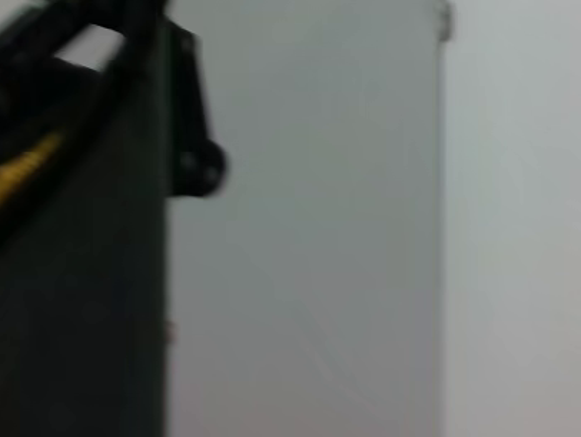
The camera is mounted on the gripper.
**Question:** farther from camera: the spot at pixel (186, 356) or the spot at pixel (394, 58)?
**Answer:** the spot at pixel (394, 58)

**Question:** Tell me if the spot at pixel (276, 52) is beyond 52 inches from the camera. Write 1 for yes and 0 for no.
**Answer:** 0

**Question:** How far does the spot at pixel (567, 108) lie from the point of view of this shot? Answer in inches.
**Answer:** 28.3 inches

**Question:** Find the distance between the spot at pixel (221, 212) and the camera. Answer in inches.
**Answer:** 28.8 inches

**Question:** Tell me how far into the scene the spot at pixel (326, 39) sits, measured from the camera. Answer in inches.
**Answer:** 32.1 inches

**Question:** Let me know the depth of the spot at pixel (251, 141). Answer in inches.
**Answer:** 29.9 inches

